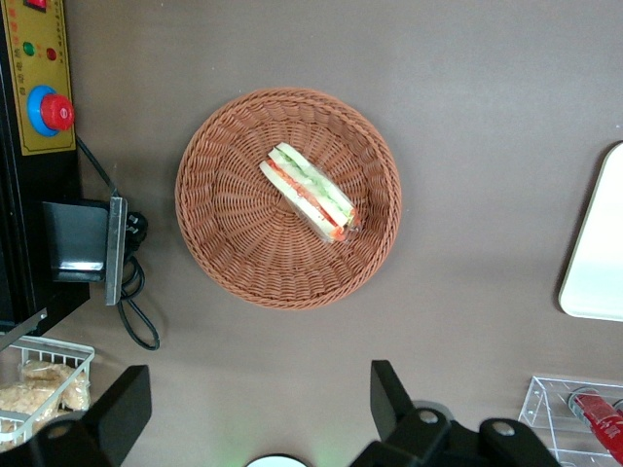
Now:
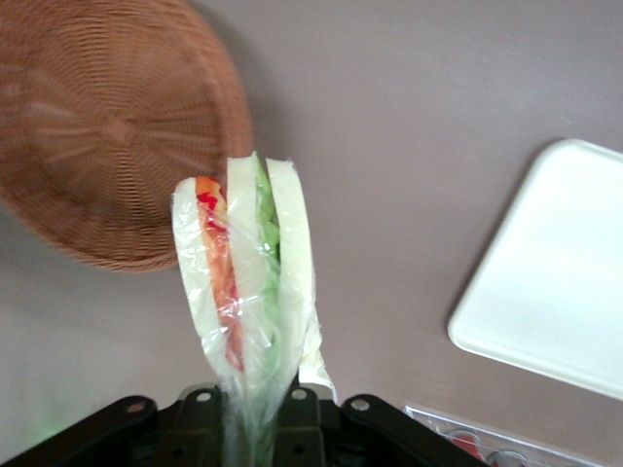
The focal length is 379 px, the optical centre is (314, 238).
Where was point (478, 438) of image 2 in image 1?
[599, 391]
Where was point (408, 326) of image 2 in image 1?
[524, 307]
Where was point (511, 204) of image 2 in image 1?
[590, 196]
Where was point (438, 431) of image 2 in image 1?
[565, 392]
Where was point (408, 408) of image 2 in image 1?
[534, 377]
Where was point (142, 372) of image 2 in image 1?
[306, 394]
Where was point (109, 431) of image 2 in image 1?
on the gripper
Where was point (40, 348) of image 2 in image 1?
[217, 392]
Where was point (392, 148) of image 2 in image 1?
[494, 173]
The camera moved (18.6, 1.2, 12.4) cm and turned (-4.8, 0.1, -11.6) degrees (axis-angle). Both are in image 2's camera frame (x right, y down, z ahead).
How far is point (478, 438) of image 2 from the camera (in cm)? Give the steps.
Same point in image 1: (599, 391)
Lens distortion: small
Corrected for the turn = (599, 391) rotated by (4.8, -0.1, 11.6) degrees = (556, 407)
Disparity in x = 556 − 478 = 78 px
Pixels from centre = 556 − 314 = 242 px
Depth = (focal length × move right − pixels from centre × move ahead) / disparity = (379 × 18.6 − 242 × 12.4) / 78 = (7049.4 − 3000.8) / 78 = 4048.6 / 78 = 51.9 cm
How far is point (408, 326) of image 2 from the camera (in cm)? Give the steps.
Same point in image 1: (524, 307)
Lens distortion: small
Corrected for the turn = (524, 307) rotated by (4.8, -0.1, 11.6) degrees = (505, 315)
Disparity in x = 505 − 408 = 97 px
Pixels from centre = 505 − 314 = 191 px
Depth = (focal length × move right − pixels from centre × move ahead) / disparity = (379 × 18.6 − 191 × 12.4) / 97 = (7049.4 − 2368.4) / 97 = 4681 / 97 = 48.3 cm
